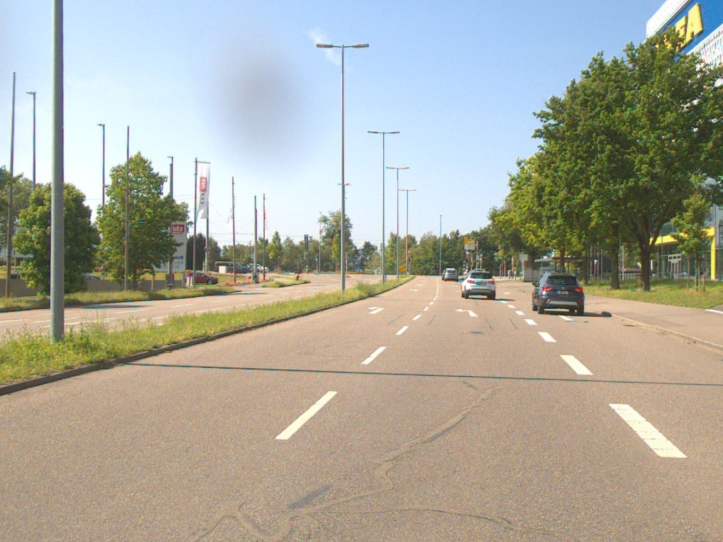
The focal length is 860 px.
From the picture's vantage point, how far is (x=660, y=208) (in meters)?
53.8

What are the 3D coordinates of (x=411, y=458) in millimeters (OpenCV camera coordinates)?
(411, 1478, 7060)

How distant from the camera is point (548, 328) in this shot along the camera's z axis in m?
22.6

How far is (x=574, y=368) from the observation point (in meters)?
13.6

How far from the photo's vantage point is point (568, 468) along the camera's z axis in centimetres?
676

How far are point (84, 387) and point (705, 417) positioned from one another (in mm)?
7277

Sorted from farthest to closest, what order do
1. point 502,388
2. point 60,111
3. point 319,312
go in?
point 319,312 > point 60,111 > point 502,388

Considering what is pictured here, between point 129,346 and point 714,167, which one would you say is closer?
point 129,346

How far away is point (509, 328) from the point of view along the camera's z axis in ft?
73.4

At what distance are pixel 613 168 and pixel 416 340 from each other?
1380 inches

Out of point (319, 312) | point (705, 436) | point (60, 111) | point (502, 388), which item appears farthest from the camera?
point (319, 312)

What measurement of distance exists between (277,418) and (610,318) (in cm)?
2173

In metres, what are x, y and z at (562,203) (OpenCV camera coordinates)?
(14.12, -4.49, 59.53)

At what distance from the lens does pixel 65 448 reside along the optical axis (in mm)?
7247

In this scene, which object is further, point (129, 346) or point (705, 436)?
point (129, 346)

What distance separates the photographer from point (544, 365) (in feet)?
45.6

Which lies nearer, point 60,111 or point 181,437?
point 181,437

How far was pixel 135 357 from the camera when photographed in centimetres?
1357

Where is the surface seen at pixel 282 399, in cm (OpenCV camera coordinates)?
(-92, 143, 1008)

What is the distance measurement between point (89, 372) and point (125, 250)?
2158 inches

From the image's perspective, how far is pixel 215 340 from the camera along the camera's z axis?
1714 cm

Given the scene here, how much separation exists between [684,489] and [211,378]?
7.07m

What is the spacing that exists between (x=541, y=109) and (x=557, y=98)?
3743 millimetres
